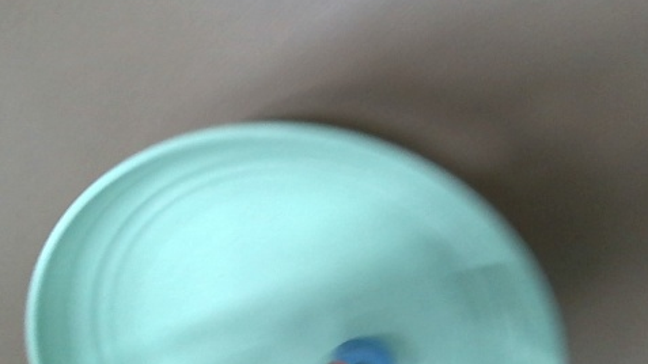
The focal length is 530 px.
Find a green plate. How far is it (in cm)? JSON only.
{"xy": [203, 281], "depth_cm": 20.5}
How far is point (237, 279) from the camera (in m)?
0.20
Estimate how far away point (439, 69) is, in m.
0.17
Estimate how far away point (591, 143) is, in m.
0.17
